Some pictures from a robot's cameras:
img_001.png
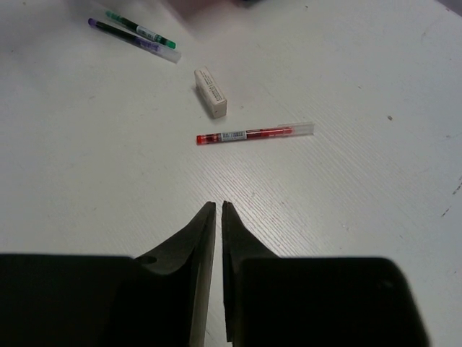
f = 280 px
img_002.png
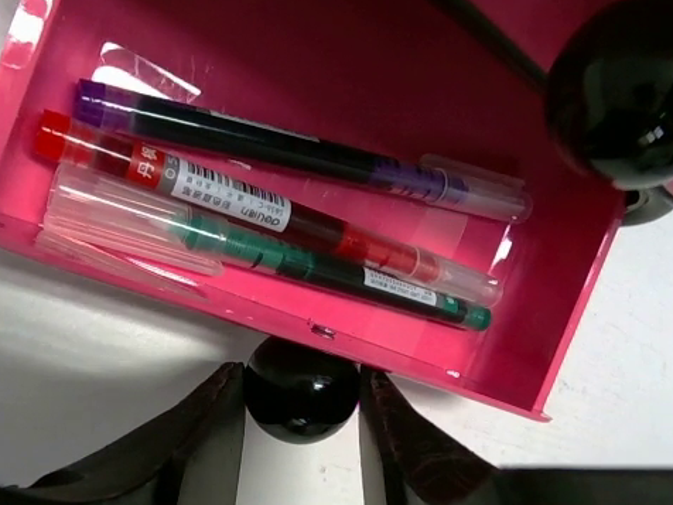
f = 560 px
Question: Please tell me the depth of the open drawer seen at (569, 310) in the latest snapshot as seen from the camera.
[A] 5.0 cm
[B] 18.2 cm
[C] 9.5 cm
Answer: [B]

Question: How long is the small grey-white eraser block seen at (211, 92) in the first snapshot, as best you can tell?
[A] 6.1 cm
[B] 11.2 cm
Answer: [A]

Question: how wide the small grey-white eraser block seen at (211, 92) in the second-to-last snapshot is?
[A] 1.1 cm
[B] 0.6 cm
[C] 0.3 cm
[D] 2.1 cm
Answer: [D]

